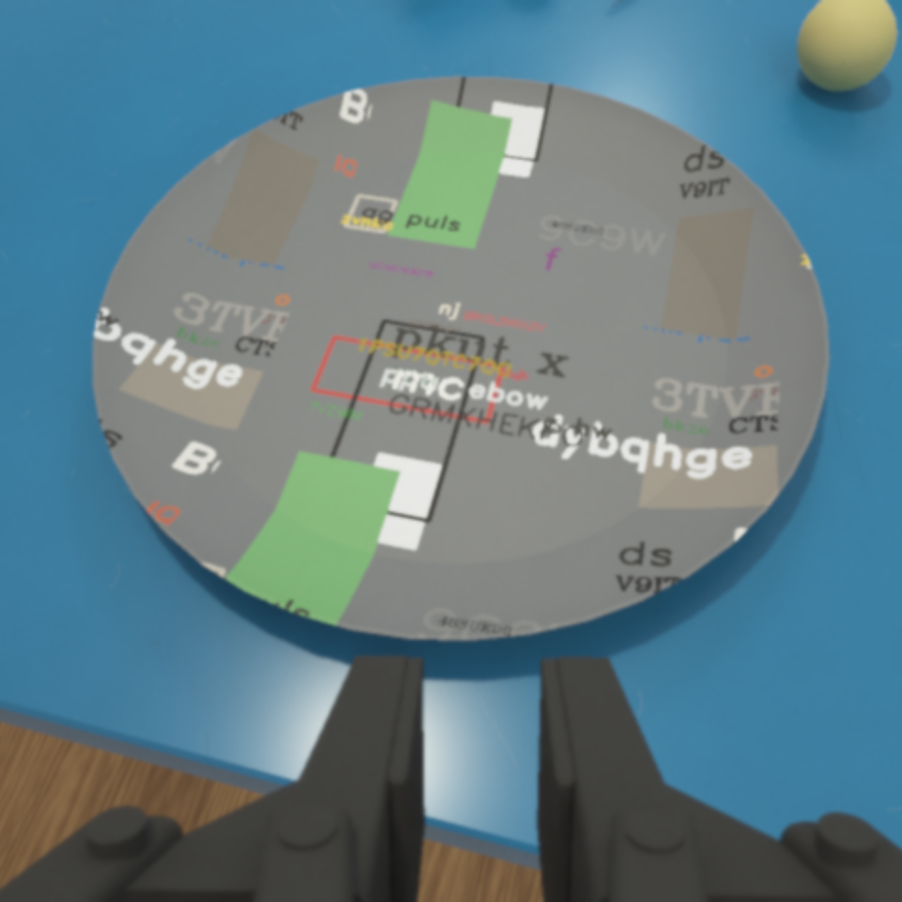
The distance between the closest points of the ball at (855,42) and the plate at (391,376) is 8.2 centimeters.
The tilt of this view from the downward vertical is 33°.
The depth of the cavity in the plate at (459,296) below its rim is 1.6 centimeters.
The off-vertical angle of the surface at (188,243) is 64°.
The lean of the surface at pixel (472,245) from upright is 90°.
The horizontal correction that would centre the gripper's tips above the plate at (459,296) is 20.0 centimeters.
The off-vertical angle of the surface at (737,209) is 62°.
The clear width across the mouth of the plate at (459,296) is 26.5 centimeters.
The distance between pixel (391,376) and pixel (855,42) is 25.9 centimeters.
